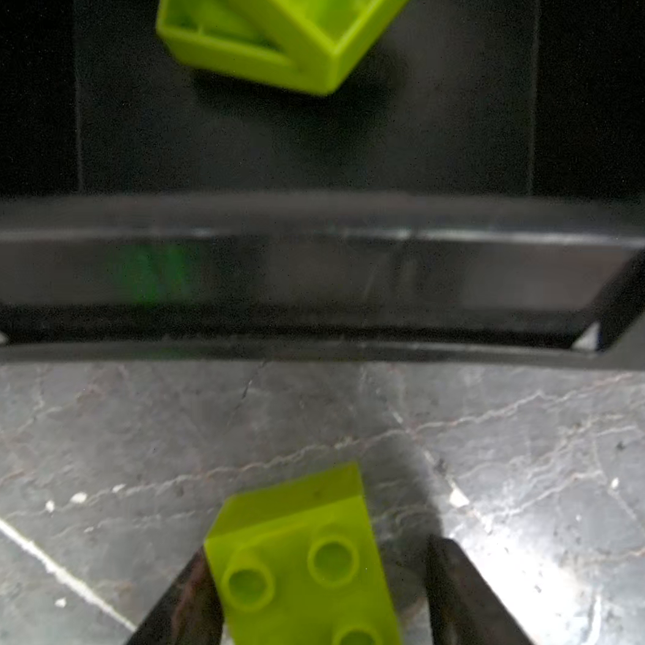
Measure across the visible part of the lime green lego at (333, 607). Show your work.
Real size ≈ 3.0 cm
Edge pixels: (231, 633), (388, 593)
Size in the image = √((388 − 231)² + (633 − 593)²) = 162 px
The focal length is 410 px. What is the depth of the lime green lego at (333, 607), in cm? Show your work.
Depth = focal length × real size / size in the image = 410 × 3.0 / 162 = 7.6 cm
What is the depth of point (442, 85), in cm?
8.7
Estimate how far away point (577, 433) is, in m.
0.095
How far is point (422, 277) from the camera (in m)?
0.054
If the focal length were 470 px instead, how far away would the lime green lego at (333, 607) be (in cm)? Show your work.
Depth = focal length × real size / size in the image = 470 × 3.0 / 162 = 8.7 cm
